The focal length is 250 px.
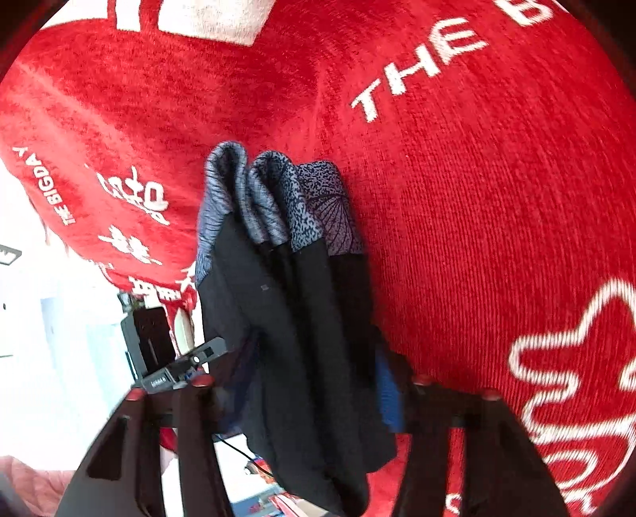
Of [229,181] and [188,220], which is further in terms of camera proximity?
[188,220]

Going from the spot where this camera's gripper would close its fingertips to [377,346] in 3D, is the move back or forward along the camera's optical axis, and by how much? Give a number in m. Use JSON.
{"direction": "back", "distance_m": 0.030}

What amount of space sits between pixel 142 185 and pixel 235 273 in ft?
0.826

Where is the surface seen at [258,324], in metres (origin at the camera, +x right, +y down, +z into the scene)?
(-0.023, 0.023, 0.102)

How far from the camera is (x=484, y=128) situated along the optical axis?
2.55 inches

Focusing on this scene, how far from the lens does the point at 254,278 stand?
0.325 feet

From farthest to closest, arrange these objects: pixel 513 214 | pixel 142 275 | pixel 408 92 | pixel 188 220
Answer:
1. pixel 142 275
2. pixel 188 220
3. pixel 408 92
4. pixel 513 214

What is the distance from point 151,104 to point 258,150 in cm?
12.3

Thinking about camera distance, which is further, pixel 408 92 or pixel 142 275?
pixel 142 275

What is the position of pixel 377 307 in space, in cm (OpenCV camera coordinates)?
(3.4, 1.9, 12.3)

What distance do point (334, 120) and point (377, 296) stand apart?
0.384 ft

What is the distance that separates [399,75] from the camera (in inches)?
3.61

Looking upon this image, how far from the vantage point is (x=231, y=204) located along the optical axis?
0.098 m

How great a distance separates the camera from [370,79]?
0.357ft

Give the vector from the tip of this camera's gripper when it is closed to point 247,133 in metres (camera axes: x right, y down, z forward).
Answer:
(-0.062, -0.165, 0.068)

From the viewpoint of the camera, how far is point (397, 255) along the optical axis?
11.1cm

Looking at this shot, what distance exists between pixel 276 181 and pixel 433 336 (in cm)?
9.6

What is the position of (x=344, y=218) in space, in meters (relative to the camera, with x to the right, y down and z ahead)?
(0.016, -0.027, 0.122)

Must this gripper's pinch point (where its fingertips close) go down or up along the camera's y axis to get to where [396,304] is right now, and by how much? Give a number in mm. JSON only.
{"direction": "up", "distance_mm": 20}

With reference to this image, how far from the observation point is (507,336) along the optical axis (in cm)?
6.5

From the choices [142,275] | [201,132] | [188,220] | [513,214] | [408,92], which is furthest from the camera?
[142,275]

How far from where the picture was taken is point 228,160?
0.310ft

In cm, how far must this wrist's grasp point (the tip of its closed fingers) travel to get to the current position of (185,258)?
56.5

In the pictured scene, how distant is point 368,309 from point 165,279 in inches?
35.90

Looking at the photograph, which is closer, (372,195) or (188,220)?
(372,195)

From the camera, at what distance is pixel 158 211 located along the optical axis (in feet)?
1.017

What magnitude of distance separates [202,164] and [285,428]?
25.2cm
